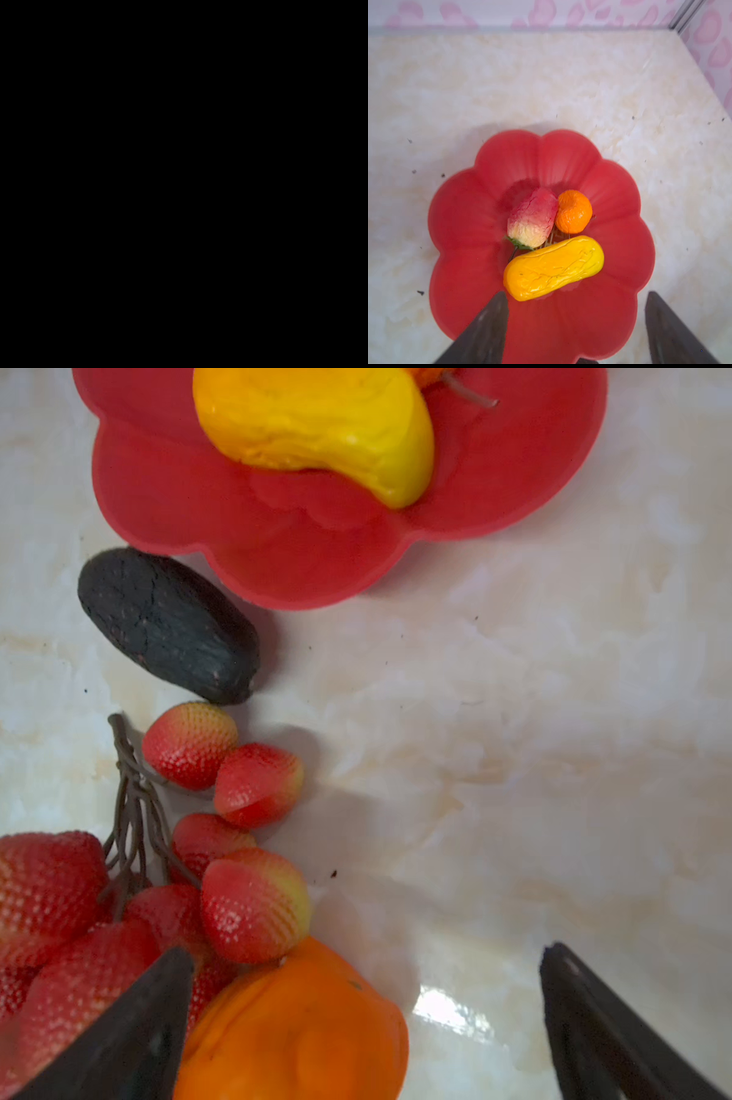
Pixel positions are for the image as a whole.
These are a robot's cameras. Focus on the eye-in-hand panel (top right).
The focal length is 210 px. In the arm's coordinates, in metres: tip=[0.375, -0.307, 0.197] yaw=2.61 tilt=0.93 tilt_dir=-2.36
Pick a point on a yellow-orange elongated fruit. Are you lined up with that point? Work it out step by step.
Yellow-orange elongated fruit: at (554, 268)
Where the gripper would land if lowered straight down: (529, 293)
Error right in the picture ≈ 0.024 m
Error up in the picture ≈ 0.024 m
Picture right, in the arm's axes = (cos(yaw), sin(yaw)) = (cos(2.61), sin(2.61)) = (-0.862, 0.507)
Picture up, in the arm's axes = (-sin(yaw), cos(yaw)) = (-0.507, -0.862)
Move = error right * picture right + error up * picture up = 0.024 * (-0.862, 0.507) + 0.024 * (-0.507, -0.862) = (-0.033, -0.009) m
Target = tip + move = (0.375, -0.307) + (-0.033, -0.009) = (0.342, -0.316) m
Distance to move = sqrt((-0.033)^2 + (-0.009)^2) = 0.034 m
Lined up (within 0.02 m)? 0.034 >= 0.02, so no
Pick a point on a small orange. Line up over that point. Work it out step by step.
Small orange: at (573, 211)
Where the gripper would land if lowered straight down: (529, 293)
Error right in the picture ≈ 0.046 m
Error up in the picture ≈ 0.084 m
Picture right, in the arm's axes = (cos(yaw), sin(yaw)) = (cos(2.61), sin(2.61)) = (-0.862, 0.507)
Picture up, in the arm's axes = (-sin(yaw), cos(yaw)) = (-0.507, -0.862)
Move = error right * picture right + error up * picture up = 0.046 * (-0.862, 0.507) + 0.084 * (-0.507, -0.862) = (-0.082, -0.049) m
Target = tip + move = (0.375, -0.307) + (-0.082, -0.049) = (0.293, -0.356) m
Distance to move = sqrt((-0.082)^2 + (-0.049)^2) = 0.096 m
Lined up already (within 0.02 m)? 0.096 >= 0.02, so no
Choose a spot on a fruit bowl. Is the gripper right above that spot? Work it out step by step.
Fruit bowl: at (450, 204)
Where the gripper would land if lowered straight down: (529, 293)
Error right in the picture ≈ -0.086 m
Error up in the picture ≈ 0.078 m
Picture right, in the arm's axes = (cos(yaw), sin(yaw)) = (cos(2.61), sin(2.61)) = (-0.862, 0.507)
Picture up, in the arm's axes = (-sin(yaw), cos(yaw)) = (-0.507, -0.862)
Move = error right * picture right + error up * picture up = -0.086 * (-0.862, 0.507) + 0.078 * (-0.507, -0.862) = (0.035, -0.111) m
Target = tip + move = (0.375, -0.307) + (0.035, -0.111) = (0.410, -0.418) m
Distance to move = sqrt(0.035^2 + (-0.111)^2) = 0.116 m
Lined up (within 0.02 m)? 0.116 >= 0.02, so no
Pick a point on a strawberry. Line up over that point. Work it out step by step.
Strawberry: at (532, 218)
Where the gripper would land if lowered straight down: (529, 293)
Error right in the picture ≈ -0.002 m
Error up in the picture ≈ 0.071 m
Picture right, in the arm's axes = (cos(yaw), sin(yaw)) = (cos(2.61), sin(2.61)) = (-0.862, 0.507)
Picture up, in the arm's axes = (-sin(yaw), cos(yaw)) = (-0.507, -0.862)
Move = error right * picture right + error up * picture up = -0.002 * (-0.862, 0.507) + 0.071 * (-0.507, -0.862) = (-0.034, -0.062) m
Target = tip + move = (0.375, -0.307) + (-0.034, -0.062) = (0.341, -0.369) m
Distance to move = sqrt((-0.034)^2 + (-0.062)^2) = 0.071 m
Lined up already (within 0.02 m)? 0.071 >= 0.02, so no
